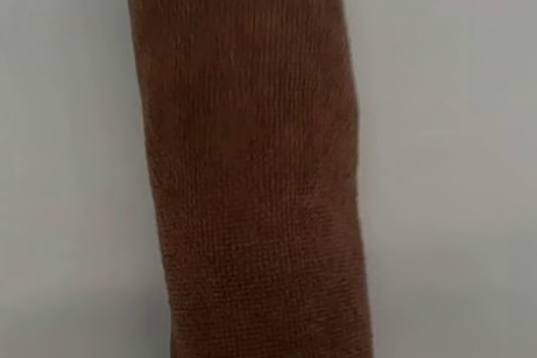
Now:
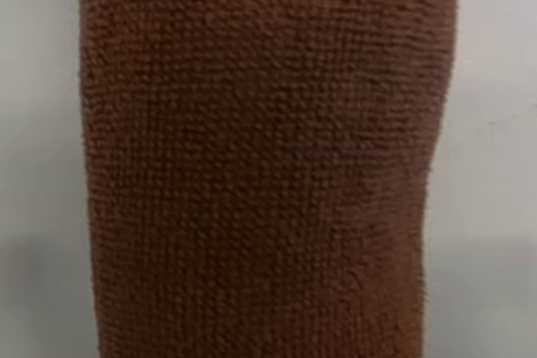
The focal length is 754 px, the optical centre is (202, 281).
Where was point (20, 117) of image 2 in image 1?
[114, 183]
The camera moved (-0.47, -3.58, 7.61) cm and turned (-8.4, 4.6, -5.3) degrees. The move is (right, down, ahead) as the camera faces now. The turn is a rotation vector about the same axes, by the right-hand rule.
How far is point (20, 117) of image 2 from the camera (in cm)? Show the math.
Same point in image 1: (114, 183)
Lens distortion: small
With the camera's turn undone = (114, 183) rotated by (8.4, -4.6, 5.3) degrees = (63, 55)
Shift in y = 55 − 117 = -62 px
Pixels from centre = 55 − 281 = -226 px
Depth = (focal length × move down − pixels from centre × move ahead) / shift = (754 × (-3.58) − (-226) × 7.61) / (-62) = (-2699.32 − (-1719.86)) / (-62) = -979.46 / (-62) = 15.8 cm
